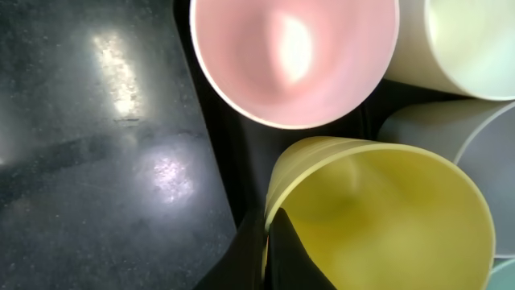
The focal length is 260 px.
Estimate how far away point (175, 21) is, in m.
0.171
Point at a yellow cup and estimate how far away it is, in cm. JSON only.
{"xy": [378, 217], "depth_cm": 14.3}
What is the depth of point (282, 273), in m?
0.065
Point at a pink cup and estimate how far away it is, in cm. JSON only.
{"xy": [294, 60], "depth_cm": 17.0}
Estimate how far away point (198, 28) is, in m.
0.087
